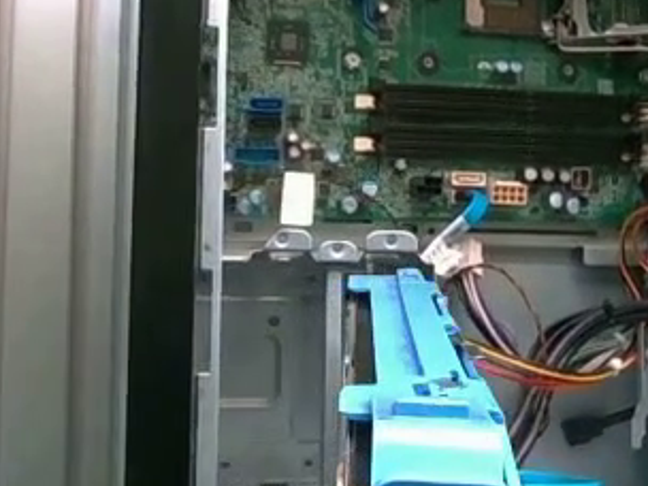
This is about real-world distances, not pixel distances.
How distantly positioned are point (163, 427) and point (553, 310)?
252 millimetres

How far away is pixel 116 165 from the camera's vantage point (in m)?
0.428

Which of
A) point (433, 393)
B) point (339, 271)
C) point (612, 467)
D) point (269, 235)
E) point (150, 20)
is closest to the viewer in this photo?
point (433, 393)

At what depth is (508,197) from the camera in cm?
41.7

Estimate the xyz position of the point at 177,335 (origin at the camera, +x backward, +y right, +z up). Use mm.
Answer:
(-256, -43, -27)

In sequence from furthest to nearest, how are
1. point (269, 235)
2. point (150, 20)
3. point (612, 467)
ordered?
point (612, 467) → point (269, 235) → point (150, 20)

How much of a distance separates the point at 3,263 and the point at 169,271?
19.9 centimetres

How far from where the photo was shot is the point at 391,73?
422 mm

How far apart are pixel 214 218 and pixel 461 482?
0.167 m

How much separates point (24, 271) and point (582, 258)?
11.21 inches

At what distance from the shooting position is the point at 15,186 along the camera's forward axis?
1.383ft

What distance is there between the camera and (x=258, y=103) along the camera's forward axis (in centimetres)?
41.1

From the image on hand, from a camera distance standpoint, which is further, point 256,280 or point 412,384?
point 256,280

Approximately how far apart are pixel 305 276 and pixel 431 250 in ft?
0.229

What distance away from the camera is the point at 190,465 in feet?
0.845

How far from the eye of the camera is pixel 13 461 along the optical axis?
420mm

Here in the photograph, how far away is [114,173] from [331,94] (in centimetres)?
11.6

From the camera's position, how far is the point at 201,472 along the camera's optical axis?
262mm

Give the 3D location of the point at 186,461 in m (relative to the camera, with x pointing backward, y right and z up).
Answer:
(-0.256, -0.041, -0.065)

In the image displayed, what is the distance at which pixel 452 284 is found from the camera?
42.4 cm

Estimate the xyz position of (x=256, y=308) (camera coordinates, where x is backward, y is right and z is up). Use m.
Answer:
(-0.429, -0.033, -0.032)
